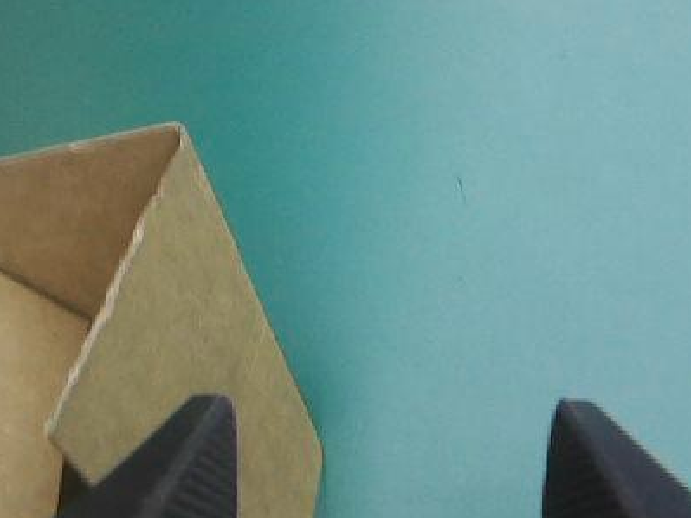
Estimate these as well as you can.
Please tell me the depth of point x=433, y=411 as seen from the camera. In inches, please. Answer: About 14.9in
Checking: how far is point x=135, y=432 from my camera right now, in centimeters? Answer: About 21.8cm
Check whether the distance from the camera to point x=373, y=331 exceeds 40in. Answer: No
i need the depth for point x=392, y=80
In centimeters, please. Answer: About 44.2cm
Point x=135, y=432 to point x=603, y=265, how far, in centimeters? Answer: About 24.6cm
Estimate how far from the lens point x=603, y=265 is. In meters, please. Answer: About 0.391m
